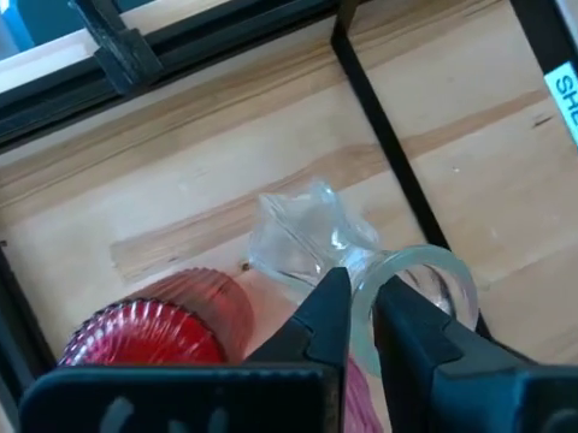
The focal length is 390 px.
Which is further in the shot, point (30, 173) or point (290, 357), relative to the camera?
point (30, 173)

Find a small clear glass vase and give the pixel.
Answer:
(318, 241)

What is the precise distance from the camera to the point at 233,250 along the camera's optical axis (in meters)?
0.226

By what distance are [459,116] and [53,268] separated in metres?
0.248

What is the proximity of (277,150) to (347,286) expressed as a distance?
0.146 m

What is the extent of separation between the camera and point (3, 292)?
216 mm

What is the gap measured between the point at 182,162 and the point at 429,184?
0.469 ft

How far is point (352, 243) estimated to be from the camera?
14.0 cm

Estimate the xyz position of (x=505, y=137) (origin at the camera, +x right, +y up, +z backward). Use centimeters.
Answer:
(13.1, 4.8, -22.4)

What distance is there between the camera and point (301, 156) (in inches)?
8.89

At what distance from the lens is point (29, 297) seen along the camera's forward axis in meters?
0.228

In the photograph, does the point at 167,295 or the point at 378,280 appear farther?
the point at 167,295

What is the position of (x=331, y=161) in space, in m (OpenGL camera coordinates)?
(0.025, 0.032, -0.225)

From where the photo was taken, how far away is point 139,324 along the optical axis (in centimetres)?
13.4

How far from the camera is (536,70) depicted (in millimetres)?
224

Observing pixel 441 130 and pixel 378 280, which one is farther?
pixel 441 130

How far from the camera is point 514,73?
0.735ft

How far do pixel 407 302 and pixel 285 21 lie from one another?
0.186 m
